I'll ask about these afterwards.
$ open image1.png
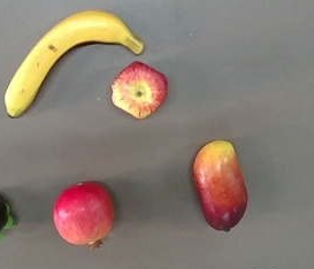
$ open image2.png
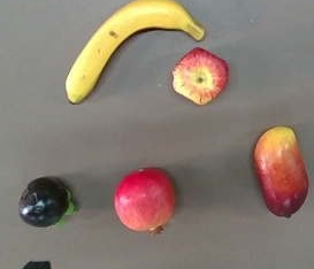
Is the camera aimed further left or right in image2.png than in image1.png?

left

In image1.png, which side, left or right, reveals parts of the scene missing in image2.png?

right

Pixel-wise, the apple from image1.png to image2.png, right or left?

right

